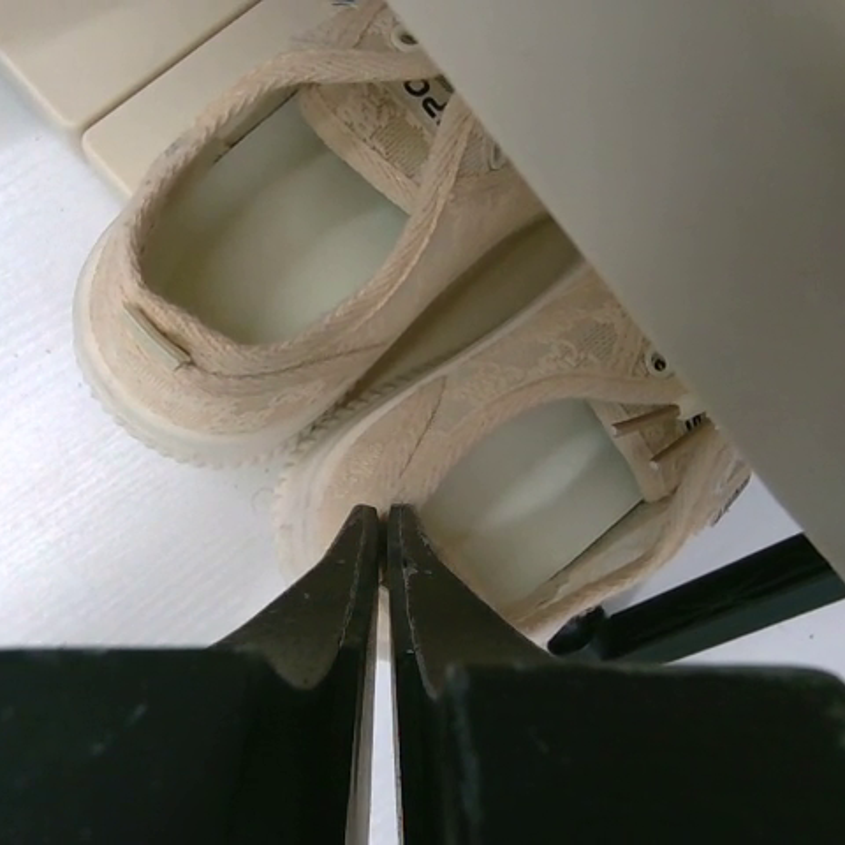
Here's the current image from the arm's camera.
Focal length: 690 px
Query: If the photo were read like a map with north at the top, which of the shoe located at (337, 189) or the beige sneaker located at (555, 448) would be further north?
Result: the shoe
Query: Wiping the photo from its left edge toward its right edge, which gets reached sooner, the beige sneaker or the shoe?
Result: the shoe
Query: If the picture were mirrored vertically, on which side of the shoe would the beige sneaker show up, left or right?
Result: right
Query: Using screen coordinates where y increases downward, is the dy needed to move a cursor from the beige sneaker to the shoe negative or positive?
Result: negative
